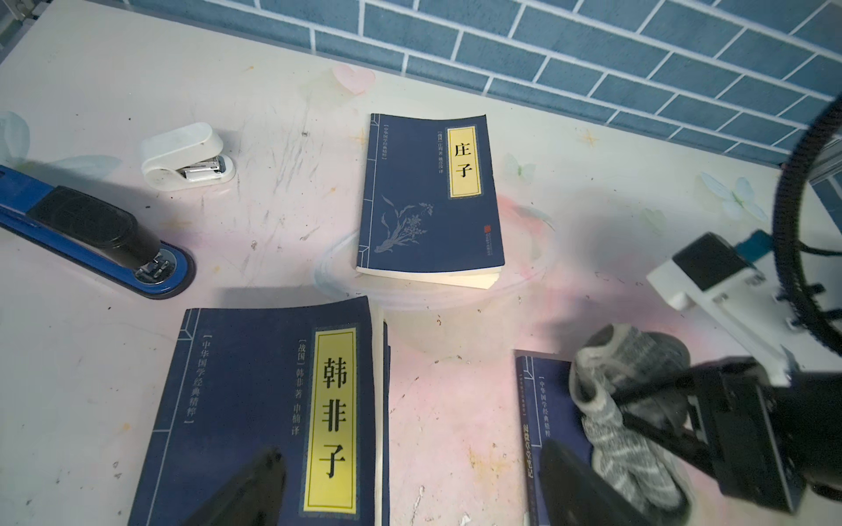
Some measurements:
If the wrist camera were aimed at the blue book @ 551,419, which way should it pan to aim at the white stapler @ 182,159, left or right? left
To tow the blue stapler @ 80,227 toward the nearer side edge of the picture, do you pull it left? yes
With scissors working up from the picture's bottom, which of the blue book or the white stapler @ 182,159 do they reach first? the blue book
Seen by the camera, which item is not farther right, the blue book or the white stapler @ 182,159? the white stapler
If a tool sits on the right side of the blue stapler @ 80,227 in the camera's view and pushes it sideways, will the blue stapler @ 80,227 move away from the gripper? yes
